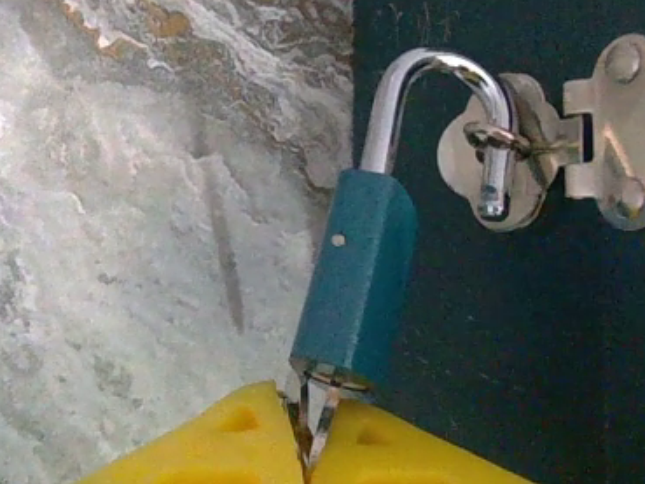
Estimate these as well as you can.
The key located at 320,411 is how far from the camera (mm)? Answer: 87 mm
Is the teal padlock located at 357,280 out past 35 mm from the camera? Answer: Yes
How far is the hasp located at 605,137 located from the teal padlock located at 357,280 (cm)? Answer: 3.2 cm
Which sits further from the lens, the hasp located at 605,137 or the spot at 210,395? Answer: The spot at 210,395
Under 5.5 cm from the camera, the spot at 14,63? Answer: No
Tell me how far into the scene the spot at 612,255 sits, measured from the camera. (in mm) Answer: 79 mm
